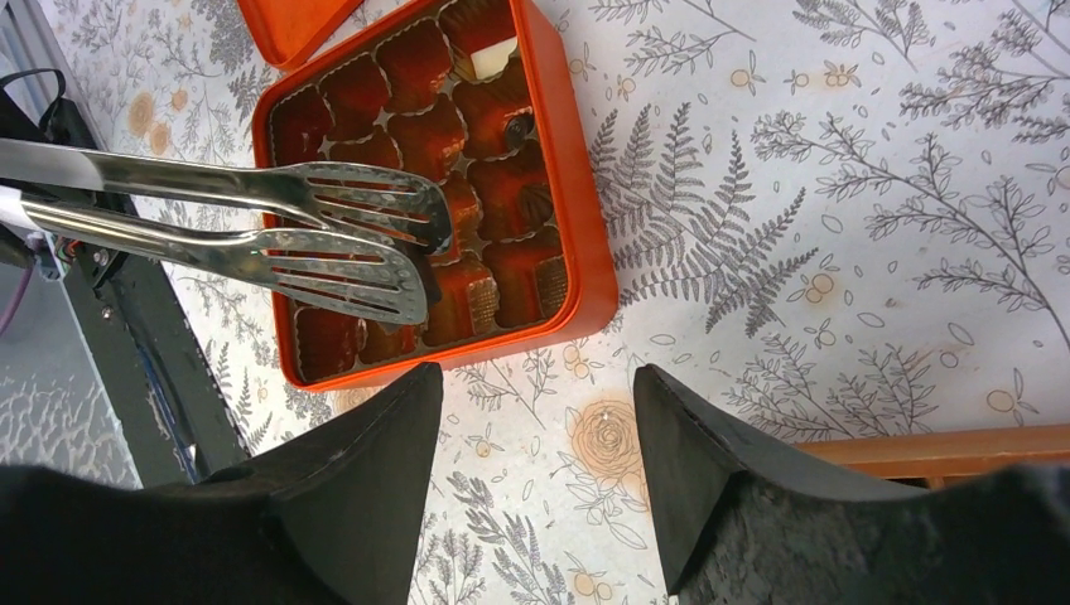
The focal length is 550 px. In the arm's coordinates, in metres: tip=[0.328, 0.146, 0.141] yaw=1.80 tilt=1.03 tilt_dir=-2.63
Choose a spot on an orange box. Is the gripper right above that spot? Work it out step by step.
Orange box: at (525, 274)
Going straight down, the gripper lands at: (658, 367)
Gap right in the image ≈ -0.063 m
Gap up in the image ≈ 0.048 m
Image right, in the arm's axes = (cos(yaw), sin(yaw)) = (cos(1.80), sin(1.80)) = (-0.227, 0.974)
Image up, in the arm's axes = (-sin(yaw), cos(yaw)) = (-0.974, -0.227)
Move = gap right · image right + gap up · image up = -0.063 · (-0.227, 0.974) + 0.048 · (-0.974, -0.227) = (-0.032, -0.072) m
Target = tip + move = (0.328, 0.146) + (-0.032, -0.072) = (0.296, 0.074) m
Length of the move = √((-0.032)² + (-0.072)²) = 0.079 m
Lined up (within 0.02 m)? 0.079 ≥ 0.02, so no
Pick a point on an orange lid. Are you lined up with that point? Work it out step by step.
Orange lid: at (288, 30)
Going straight down, the gripper lands at: (658, 367)
Gap right in the image ≈ -0.268 m
Gap up in the image ≈ 0.248 m
Image right, in the arm's axes = (cos(yaw), sin(yaw)) = (cos(1.80), sin(1.80)) = (-0.227, 0.974)
Image up, in the arm's axes = (-sin(yaw), cos(yaw)) = (-0.974, -0.227)
Move = gap right · image right + gap up · image up = -0.268 · (-0.227, 0.974) + 0.248 · (-0.974, -0.227) = (-0.181, -0.317) m
Target = tip + move = (0.328, 0.146) + (-0.181, -0.317) = (0.147, -0.171) m
Length of the move = √((-0.181)² + (-0.317)²) = 0.365 m
Lined up (within 0.02 m)? 0.365 ≥ 0.02, so no
